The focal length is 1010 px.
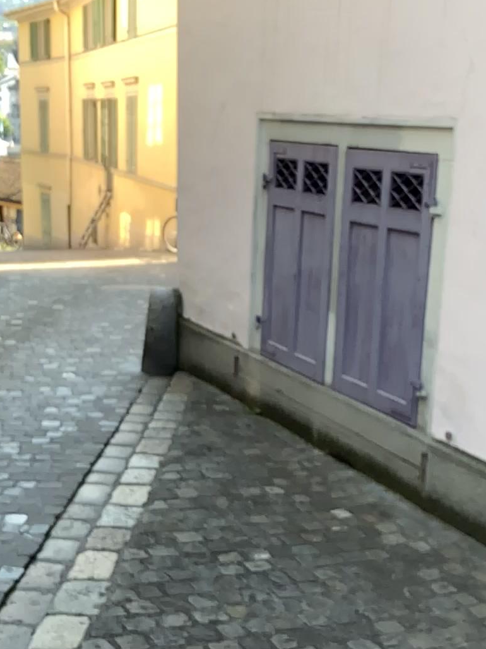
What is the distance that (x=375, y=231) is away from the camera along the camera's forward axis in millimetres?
4572

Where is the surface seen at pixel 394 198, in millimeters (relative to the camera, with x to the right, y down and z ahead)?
(651, -541, 4421)

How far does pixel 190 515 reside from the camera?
3.91 m

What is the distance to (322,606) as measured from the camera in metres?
3.23

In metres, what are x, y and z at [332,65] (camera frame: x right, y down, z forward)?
(0.41, -1.18, 4.76)

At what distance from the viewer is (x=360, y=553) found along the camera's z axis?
3.72 meters

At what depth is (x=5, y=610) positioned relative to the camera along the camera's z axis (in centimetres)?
306

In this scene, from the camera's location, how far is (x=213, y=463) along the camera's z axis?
459 centimetres

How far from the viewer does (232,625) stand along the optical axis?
302 cm

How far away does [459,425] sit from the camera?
4.06 metres

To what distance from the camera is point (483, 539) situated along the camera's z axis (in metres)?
3.84
